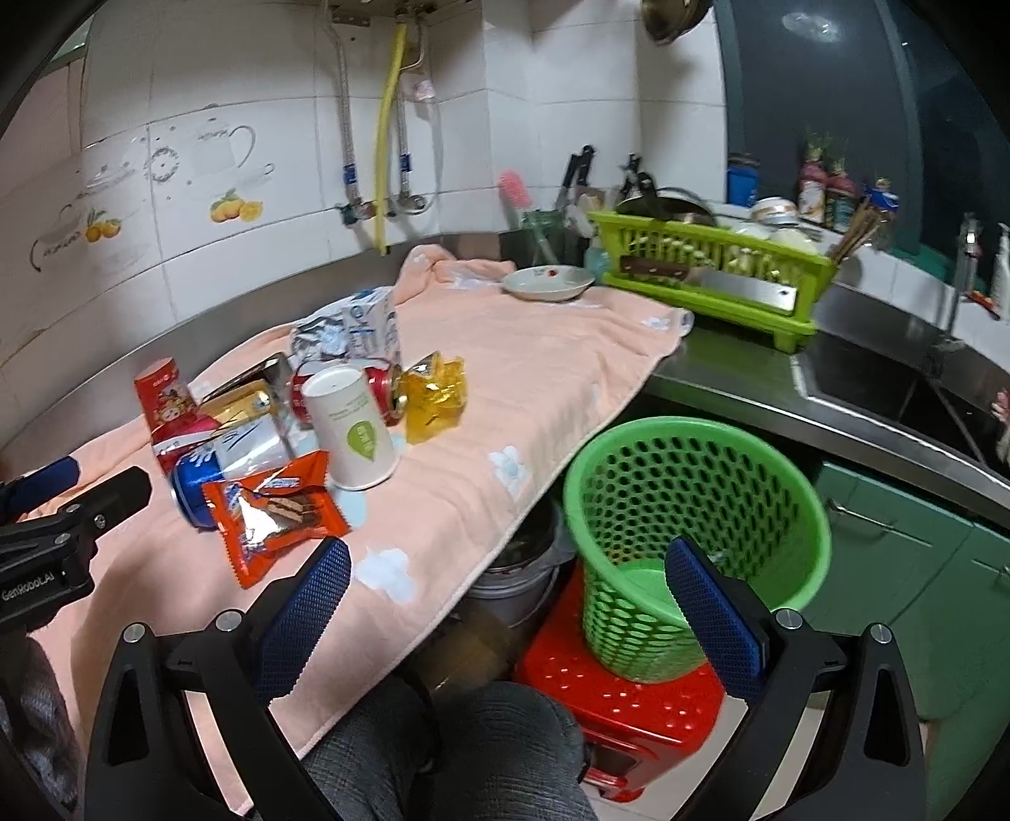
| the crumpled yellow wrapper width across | 5.8 centimetres |
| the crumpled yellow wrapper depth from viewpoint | 34.4 centimetres |
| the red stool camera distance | 36.2 centimetres |
